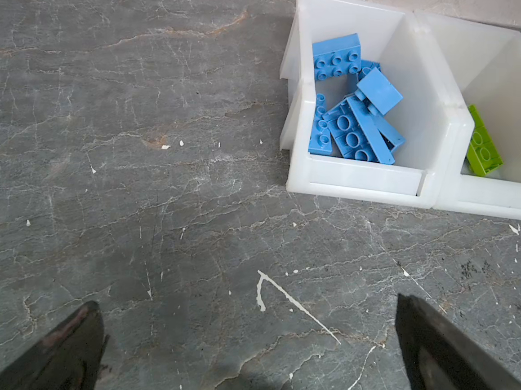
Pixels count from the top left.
Operator: Which direction should the gripper move sideways to give the green brick located at x=483, y=156 a wide berth?
Robot: left
Operator: Does a 100 mm forward stroke of the gripper leave the fingertips short of the green brick located at x=483, y=156? (yes/no)
Robot: yes
Operator: Is the blue brick located at x=336, y=54 found to the left or right of the green brick located at x=483, y=156 in this wrist-cam image?
Robot: left
Operator: Does 110 mm of forward motion overshoot the blue brick located at x=336, y=54, in terms of where the gripper's fingertips end up? (yes/no)
Robot: no
